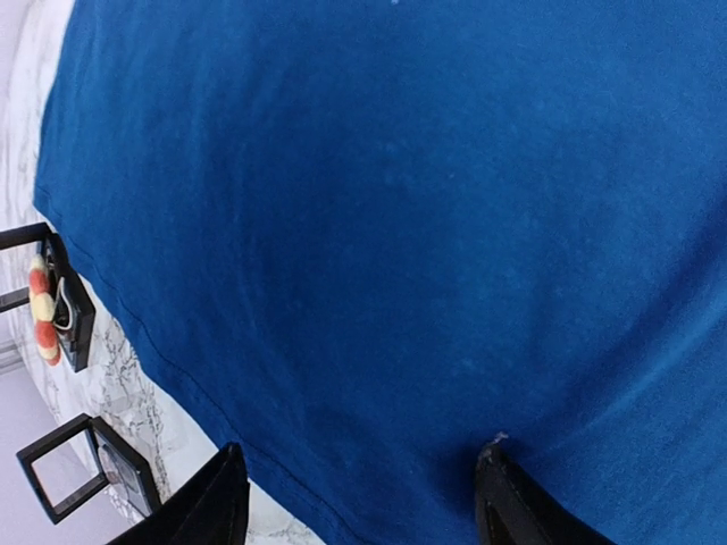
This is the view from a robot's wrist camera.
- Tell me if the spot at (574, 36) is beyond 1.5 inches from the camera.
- yes
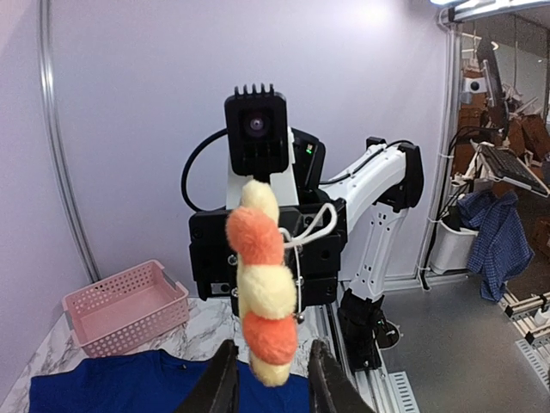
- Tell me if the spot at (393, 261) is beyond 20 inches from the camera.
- yes
